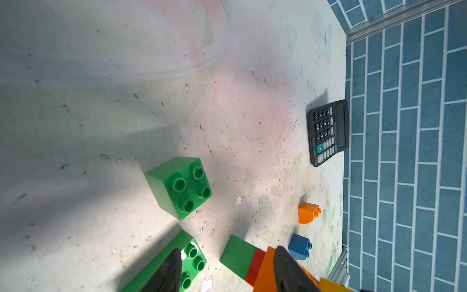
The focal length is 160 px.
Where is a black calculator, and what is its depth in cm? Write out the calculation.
Location: (328, 118)
Opposite edges: (327, 104), (331, 156)
Span in pixels = sqrt((331 - 327)^2 + (156 - 104)^2) = 52 px
Real span: about 11.5 cm
Distance from the camera = focal length * real span / span in pixels = 160 * 11.5 / 52 = 35.4 cm
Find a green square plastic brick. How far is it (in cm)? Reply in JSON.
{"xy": [177, 180], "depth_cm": 11.1}
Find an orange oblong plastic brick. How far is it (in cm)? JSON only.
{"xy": [309, 210], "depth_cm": 31.5}
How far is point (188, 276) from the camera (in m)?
0.138
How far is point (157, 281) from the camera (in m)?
0.068
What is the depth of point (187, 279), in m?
0.137
